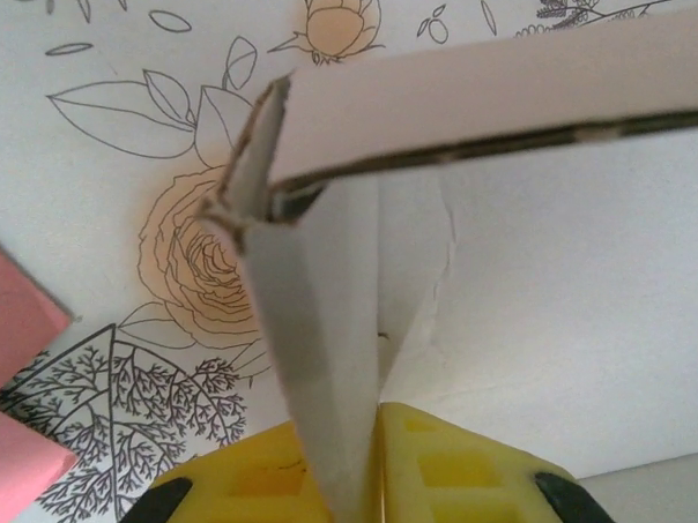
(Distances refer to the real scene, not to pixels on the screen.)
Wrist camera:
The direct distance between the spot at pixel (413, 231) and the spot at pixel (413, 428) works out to 4 cm.
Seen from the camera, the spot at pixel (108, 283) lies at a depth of 9 cm.
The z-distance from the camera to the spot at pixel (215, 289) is 10 cm.
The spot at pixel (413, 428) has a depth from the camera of 8 cm.
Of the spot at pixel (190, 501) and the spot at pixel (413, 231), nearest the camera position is the spot at pixel (190, 501).
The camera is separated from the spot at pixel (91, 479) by 10 cm.
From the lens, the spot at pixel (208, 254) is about 10 cm away.
